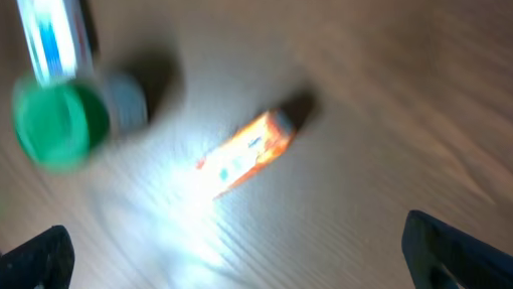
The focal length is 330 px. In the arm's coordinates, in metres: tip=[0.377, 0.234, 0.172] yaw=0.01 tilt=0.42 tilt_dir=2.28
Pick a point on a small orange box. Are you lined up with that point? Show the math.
Small orange box: at (258, 144)
Where the gripper would land: (291, 145)
Gap right in the picture ≈ -0.018 m
Gap up in the picture ≈ 0.008 m
Picture right, in the arm's axes = (cos(yaw), sin(yaw)) = (cos(0.01), sin(0.01)) = (1.000, 0.010)
Picture up, in the arm's axes = (-sin(yaw), cos(yaw)) = (-0.010, 1.000)
Move = gap right * picture right + gap up * picture up = -0.018 * (1.000, 0.010) + 0.008 * (-0.010, 1.000) = (-0.018, 0.008) m
New position = tip + move = (0.377, 0.234) + (-0.018, 0.008) = (0.359, 0.242) m
Length of the move = sqrt((-0.018)^2 + 0.008^2) = 0.01970 m
Lined up (within 0.02 m)? 0.01970 < 0.02, so yes
